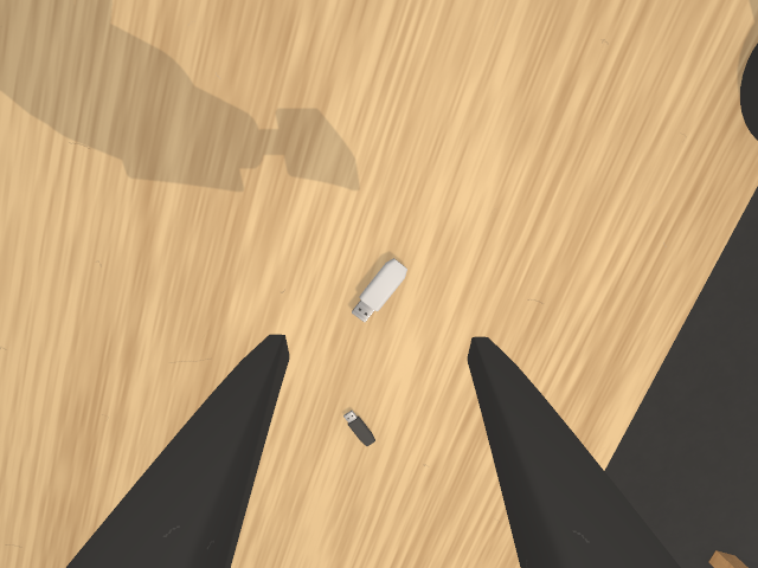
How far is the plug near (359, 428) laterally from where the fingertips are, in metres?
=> 0.015 metres to the left
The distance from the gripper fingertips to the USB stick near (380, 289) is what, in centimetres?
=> Approximately 10.3 centimetres
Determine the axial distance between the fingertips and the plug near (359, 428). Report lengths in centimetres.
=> Approximately 5.5 centimetres
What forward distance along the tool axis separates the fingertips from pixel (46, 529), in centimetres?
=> Approximately 1.5 centimetres
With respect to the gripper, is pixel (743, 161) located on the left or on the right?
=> Right
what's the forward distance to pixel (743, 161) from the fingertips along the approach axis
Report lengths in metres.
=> Approximately 0.148 metres
